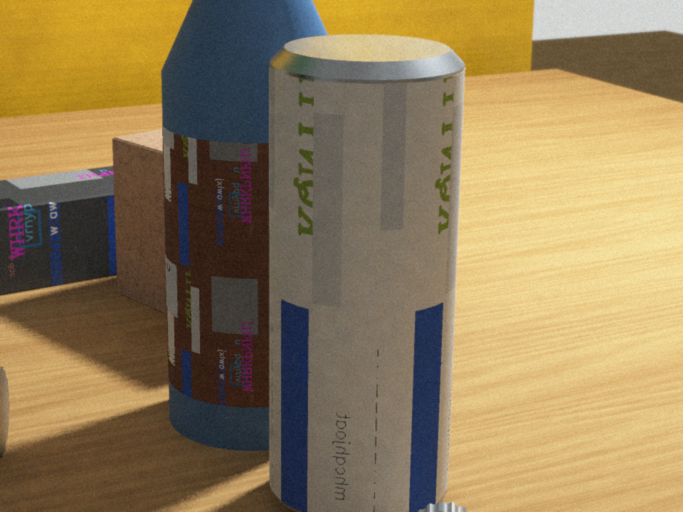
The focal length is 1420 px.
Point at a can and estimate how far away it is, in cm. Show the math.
Pixel: (362, 270)
Opposite edges: (269, 273), (456, 273)
Span in the image = 456 − 269 = 187 px
True span ≈ 5.2 cm
Depth = focal length × true span ÷ span in the image = 1420 × 5.2 ÷ 187 = 39.5 cm
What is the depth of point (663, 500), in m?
0.424
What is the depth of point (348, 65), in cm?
36.3
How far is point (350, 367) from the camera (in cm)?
38.4
